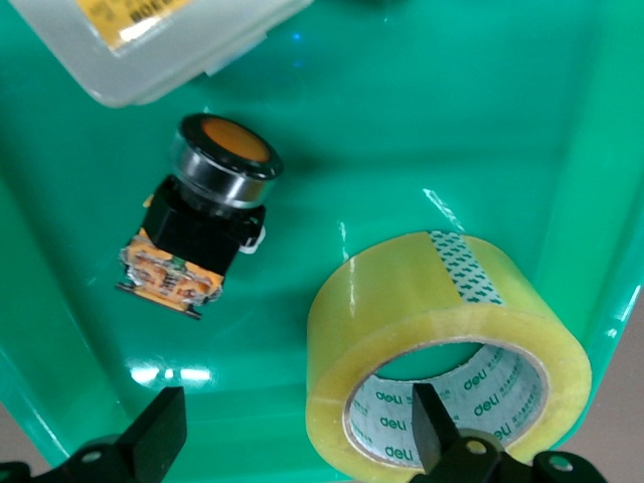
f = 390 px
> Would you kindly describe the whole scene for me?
A shiny green tray holds a roll of yellowish clear tape and a push button with an orange top and a black and metallic body. Part of a translucent plastic container with a yellow label shows at the top left. Two black gripper fingers reach in from the bottom edge.
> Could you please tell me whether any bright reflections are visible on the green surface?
Yes, several bright glare spots.
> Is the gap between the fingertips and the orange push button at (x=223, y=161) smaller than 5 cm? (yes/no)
no
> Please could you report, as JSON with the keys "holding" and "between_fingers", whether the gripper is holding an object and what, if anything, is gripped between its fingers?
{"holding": false, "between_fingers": null}
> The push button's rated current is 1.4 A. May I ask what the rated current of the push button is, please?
1.4 A
